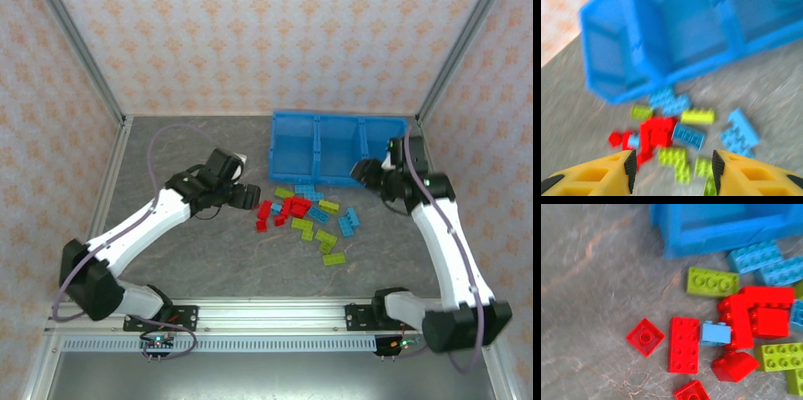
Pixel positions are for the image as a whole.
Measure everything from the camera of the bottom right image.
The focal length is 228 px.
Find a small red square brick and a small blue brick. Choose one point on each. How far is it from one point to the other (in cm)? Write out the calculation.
Small red square brick: pixel (692, 398), depth ≈ 25.3 cm
Small blue brick: pixel (715, 333), depth ≈ 25.1 cm
Difference across the image ≈ 7.7 cm
Depth difference = 25.3 - 25.1 = 0.2 cm
Straight-line distance = sqrt(difference across the image^2 + depth difference^2) = sqrt(7.7^2 + 0.2^2) = 7.7 cm
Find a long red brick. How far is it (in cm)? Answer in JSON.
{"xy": [683, 344], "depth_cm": 25.6}
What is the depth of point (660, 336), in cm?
25.6
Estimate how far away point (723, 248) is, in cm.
27.5
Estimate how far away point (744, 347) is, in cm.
25.3
